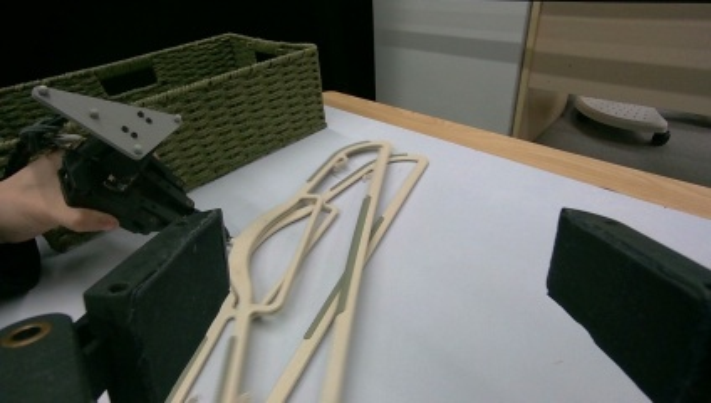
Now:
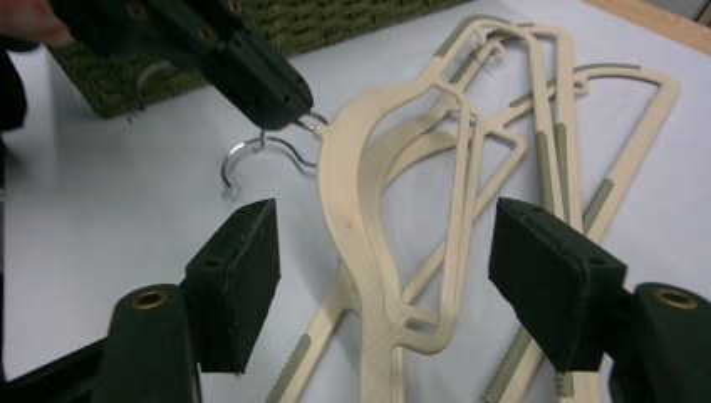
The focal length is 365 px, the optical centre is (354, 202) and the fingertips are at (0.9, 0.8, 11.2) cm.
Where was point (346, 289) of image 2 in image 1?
[229, 307]
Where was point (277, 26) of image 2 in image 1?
[180, 171]
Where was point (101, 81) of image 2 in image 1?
[58, 228]
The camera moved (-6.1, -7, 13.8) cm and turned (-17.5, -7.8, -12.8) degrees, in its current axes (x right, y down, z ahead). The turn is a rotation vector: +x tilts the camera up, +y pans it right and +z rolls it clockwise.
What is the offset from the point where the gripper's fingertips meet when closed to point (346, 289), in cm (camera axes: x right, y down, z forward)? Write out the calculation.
Match in image 1: (229, 307)
Lens distortion: small
Without the rotation = (229, 307) rotated by (17.5, 7.8, 12.8) degrees = (278, 169)
Parallax in y = 169 - 289 = -120 px
Pixels from centre = 169 - 202 = -33 px
Depth = (focal length × move down - pixels from centre × move ahead) / parallax = (365 × (-7) - (-33) × 13.8) / (-120) = (-2555 - (-455.4)) / (-120) = -2099.6 / (-120) = 17.5 cm
Right of the camera = (x - centre x) × depth / focal length = (346 - 354) × 17.5 / 365 = -0.4 cm
Down from the camera = (y - centre y) × depth / focal length = (289 - 202) × 17.5 / 365 = 4.2 cm
Offset = (right, down, depth) - fingertips = (-0.4, 4.2, 17.5) - (0.9, 0.8, 11.2) = (-1.3, 3.4, 6.3) cm
Between the fingers? no
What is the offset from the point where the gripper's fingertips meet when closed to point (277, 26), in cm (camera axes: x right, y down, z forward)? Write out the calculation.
Match in image 1: (180, 171)
Lens distortion: small
Without the rotation = (180, 171) rotated by (17.5, 7.8, 12.8) degrees = (249, 23)
Parallax in x = 249 - 277 = -28 px
Pixels from centre = 249 - 354 = -105 px
Depth = (focal length × move right - pixels from centre × move ahead) / parallax = (365 × (-6.1) - (-105) × 13.8) / (-28) = (-2226.5 - (-1449)) / (-28) = -777.5 / (-28) = 27.8 cm
Right of the camera = (x - centre x) × depth / focal length = (277 - 354) × 27.8 / 365 = -5.9 cm
Down from the camera = (y - centre y) × depth / focal length = (26 - 202) × 27.8 / 365 = -13.4 cm
Offset = (right, down, depth) - fingertips = (-5.9, -13.4, 27.8) - (0.9, 0.8, 11.2) = (-6.8, -14.2, 16.6) cm
Between the fingers? no
